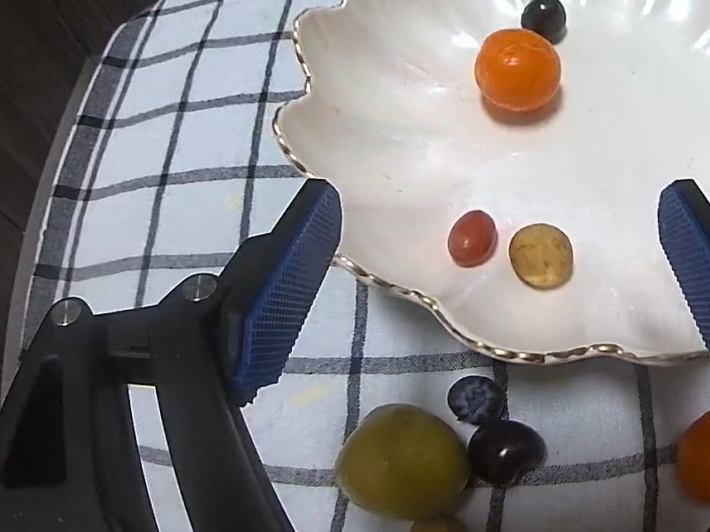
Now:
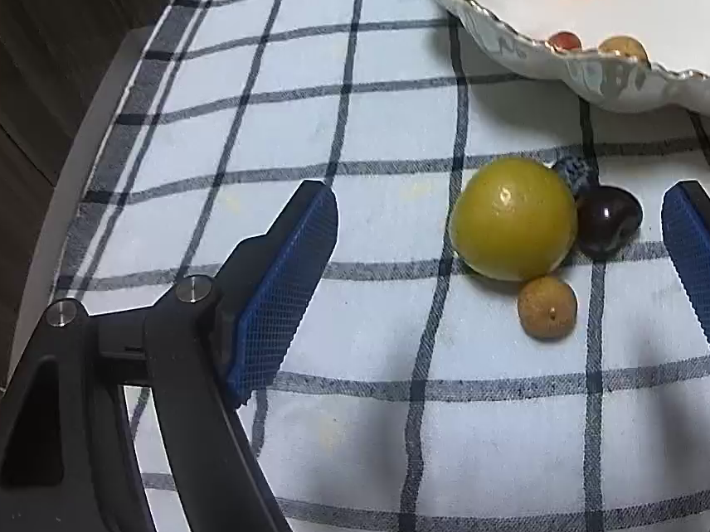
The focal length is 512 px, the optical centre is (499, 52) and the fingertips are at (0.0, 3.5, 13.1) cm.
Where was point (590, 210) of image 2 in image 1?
[485, 449]
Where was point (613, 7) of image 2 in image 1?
[560, 143]
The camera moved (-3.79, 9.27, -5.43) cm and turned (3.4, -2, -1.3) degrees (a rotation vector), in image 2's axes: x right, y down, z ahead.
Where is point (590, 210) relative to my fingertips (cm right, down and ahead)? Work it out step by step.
Match in image 1: (485, 449)
Lens distortion: too large to triangulate
Depth by eye ≈ 18.9 cm
Right of the camera ≈ 3.5 cm
Down from the camera ≈ 6.1 cm
From the fingertips = (right, down, depth) - fingertips = (3.5, 6.1, 18.9) - (0.0, 3.5, 13.1) = (3.5, 2.6, 5.8) cm
Between the fingers? no
